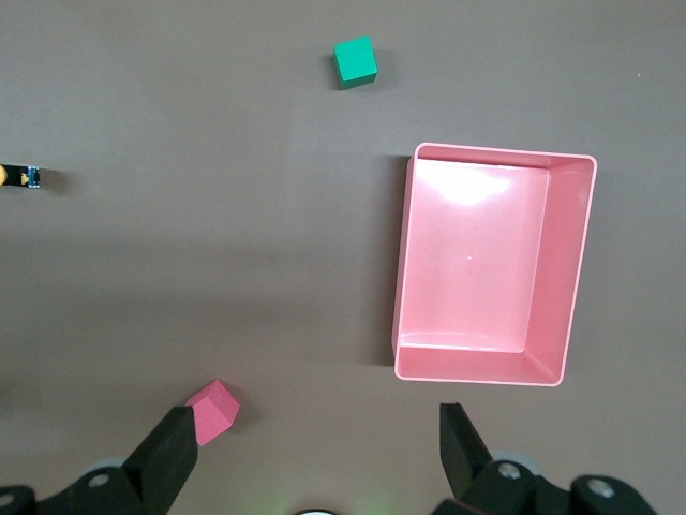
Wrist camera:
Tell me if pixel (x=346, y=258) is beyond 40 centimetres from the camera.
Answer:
Yep
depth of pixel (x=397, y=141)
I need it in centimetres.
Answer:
62.1 centimetres
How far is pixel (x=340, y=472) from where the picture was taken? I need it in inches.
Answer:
27.9 inches
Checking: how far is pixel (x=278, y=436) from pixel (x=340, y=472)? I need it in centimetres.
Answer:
12.6 centimetres
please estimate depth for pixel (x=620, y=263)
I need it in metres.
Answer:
0.659 metres
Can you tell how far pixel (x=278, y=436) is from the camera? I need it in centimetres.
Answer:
69.5 centimetres
